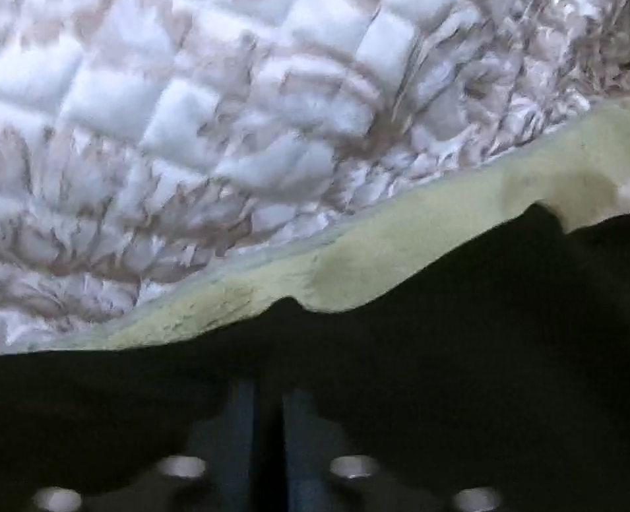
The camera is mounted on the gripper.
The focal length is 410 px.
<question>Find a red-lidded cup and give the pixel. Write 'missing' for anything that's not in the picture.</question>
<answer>missing</answer>
<question>How far does the surface at (340, 97) lie from the point of view of this shot in cm?</question>
<answer>16.9 centimeters</answer>
<question>Distance, the quilt seen at (139, 60) to the surface at (292, 34) in cm? Write 'missing' for anything that's not in the picture.</question>
<answer>6.3 centimeters</answer>
<question>Find the depth of the surface at (598, 201). In cm, please.</question>
<answer>17.9 centimeters</answer>
